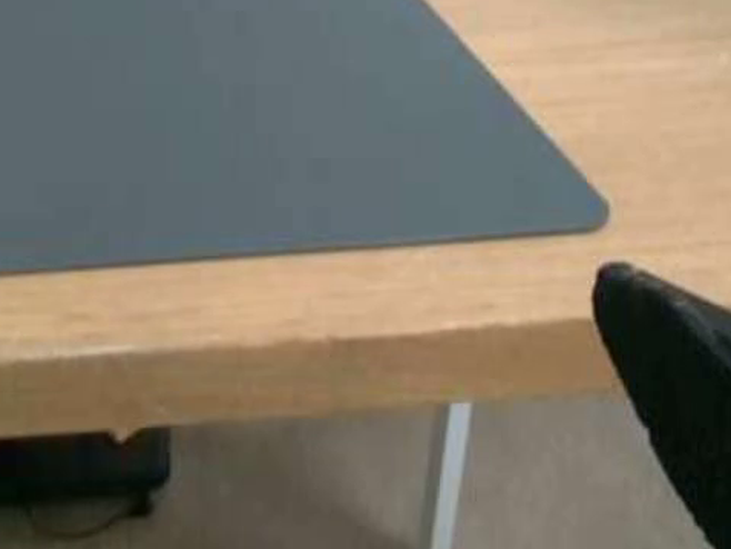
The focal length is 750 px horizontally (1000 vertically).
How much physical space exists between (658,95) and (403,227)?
15.9 centimetres

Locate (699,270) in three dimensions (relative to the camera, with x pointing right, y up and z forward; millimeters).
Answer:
(99, 1, 245)

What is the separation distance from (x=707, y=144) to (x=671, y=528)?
107.3 centimetres

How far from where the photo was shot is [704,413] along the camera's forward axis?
0.105m

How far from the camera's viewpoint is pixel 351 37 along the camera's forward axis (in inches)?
15.91

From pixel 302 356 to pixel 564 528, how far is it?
113.5 centimetres

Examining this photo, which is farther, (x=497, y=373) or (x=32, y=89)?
(x=32, y=89)

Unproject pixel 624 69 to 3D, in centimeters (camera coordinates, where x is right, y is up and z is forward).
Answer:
(12.0, 7.3, 37.7)

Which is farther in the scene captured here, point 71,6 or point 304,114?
point 71,6

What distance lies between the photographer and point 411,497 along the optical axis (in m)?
1.278

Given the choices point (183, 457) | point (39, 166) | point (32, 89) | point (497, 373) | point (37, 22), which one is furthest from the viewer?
point (183, 457)

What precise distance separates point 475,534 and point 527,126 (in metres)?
0.977

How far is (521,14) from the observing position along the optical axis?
445 millimetres

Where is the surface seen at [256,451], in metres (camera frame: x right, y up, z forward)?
(-0.196, -0.237, 1.319)

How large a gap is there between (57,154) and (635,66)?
0.272 metres

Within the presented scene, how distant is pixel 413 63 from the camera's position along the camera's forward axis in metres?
0.377

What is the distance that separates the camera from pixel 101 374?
0.197m

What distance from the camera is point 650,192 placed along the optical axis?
0.925 ft

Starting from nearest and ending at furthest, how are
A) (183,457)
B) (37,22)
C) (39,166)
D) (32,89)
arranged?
(39,166), (32,89), (37,22), (183,457)

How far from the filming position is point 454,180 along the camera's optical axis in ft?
0.929

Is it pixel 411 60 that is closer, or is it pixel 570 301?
pixel 570 301

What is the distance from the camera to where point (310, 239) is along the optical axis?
0.246 meters
